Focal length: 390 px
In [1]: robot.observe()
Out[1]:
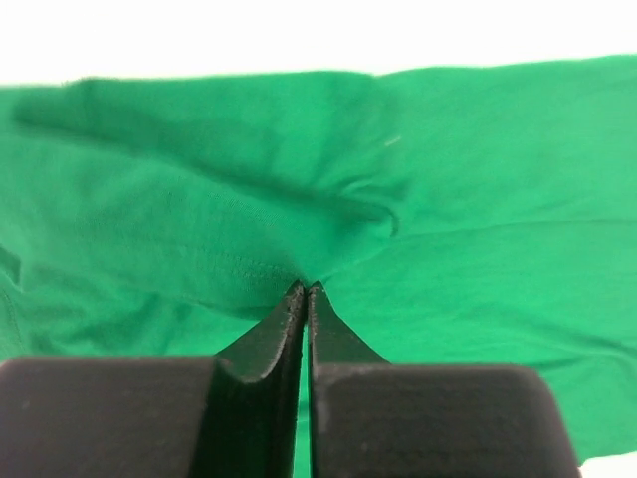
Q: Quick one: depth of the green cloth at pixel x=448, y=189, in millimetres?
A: ~210 millimeters.
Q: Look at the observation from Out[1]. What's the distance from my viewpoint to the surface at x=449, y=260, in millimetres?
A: ~236 millimeters.
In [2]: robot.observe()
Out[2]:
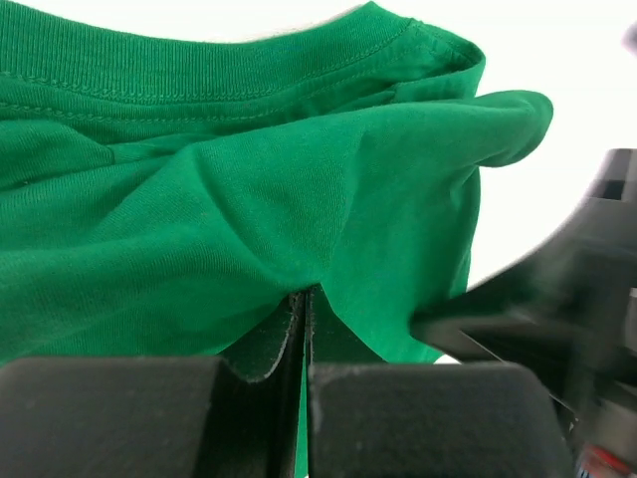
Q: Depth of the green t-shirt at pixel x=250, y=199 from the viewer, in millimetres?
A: ~117 millimeters.
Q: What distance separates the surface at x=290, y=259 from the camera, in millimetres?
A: ~127 millimeters.
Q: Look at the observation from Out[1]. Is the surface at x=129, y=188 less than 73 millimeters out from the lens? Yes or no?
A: No.
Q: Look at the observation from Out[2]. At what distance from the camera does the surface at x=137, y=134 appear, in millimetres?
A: ~119 millimeters.
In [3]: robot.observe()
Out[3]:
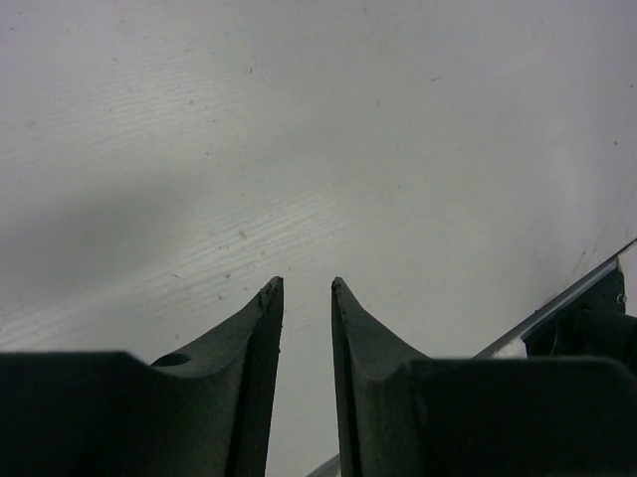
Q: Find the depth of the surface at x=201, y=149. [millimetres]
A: ~239 millimeters.
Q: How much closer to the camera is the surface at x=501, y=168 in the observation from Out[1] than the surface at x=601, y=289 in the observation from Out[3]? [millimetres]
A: 283 millimeters.
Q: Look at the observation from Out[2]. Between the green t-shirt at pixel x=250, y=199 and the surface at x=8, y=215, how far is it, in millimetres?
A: ~64 millimeters.
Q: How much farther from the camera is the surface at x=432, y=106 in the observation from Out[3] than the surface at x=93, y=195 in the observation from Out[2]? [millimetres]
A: 211 millimeters.
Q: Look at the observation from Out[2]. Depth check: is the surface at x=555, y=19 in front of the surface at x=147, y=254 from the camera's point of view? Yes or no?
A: No.
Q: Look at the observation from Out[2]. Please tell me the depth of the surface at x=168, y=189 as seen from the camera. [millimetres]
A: ~111 millimeters.
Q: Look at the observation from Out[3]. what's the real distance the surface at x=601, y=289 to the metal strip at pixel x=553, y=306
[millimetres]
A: ~95 millimeters.
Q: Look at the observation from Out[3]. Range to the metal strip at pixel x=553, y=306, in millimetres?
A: ~456 millimeters.
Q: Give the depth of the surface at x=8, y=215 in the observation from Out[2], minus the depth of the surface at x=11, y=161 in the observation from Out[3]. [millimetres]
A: -91 millimeters.
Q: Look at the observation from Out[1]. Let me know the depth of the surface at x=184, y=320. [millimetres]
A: ~219 millimeters.
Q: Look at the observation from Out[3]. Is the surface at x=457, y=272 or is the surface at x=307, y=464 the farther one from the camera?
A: The surface at x=457, y=272.
